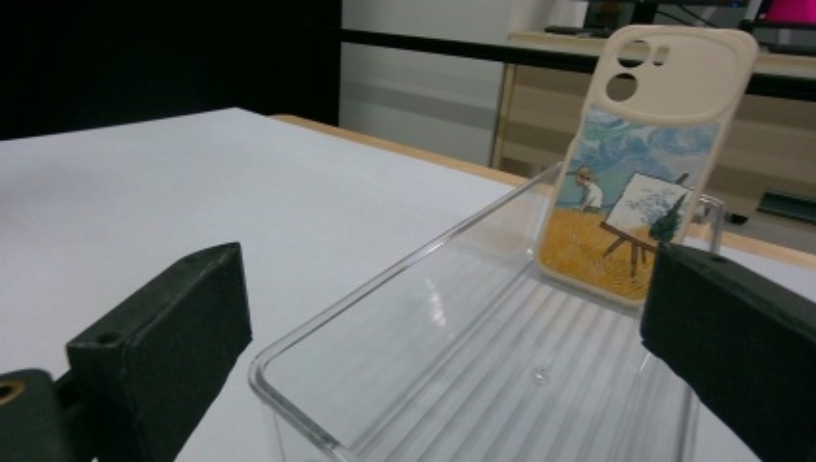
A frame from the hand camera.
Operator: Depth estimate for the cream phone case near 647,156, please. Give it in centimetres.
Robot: 25.2 cm
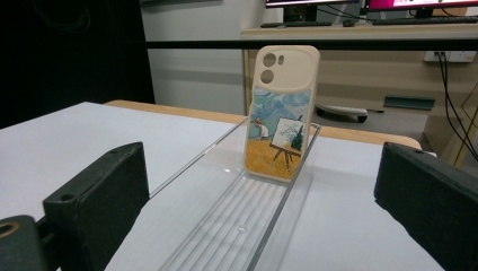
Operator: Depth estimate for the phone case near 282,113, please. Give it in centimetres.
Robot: 30.4 cm
